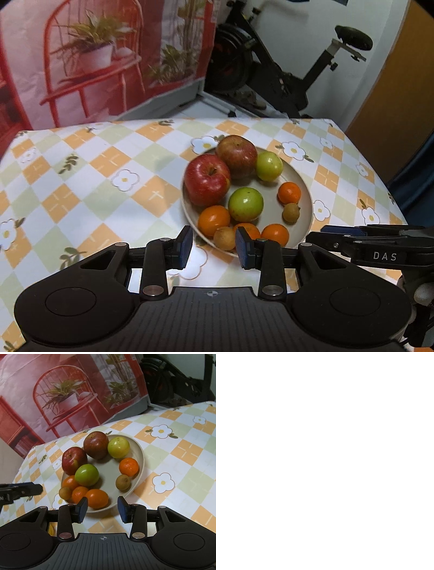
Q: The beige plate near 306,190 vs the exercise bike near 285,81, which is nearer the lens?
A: beige plate
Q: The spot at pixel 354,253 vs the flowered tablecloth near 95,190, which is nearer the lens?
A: spot at pixel 354,253
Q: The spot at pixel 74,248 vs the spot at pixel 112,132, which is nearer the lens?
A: spot at pixel 74,248
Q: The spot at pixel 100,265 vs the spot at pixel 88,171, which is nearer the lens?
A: spot at pixel 100,265
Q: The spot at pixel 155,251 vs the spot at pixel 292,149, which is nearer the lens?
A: spot at pixel 155,251
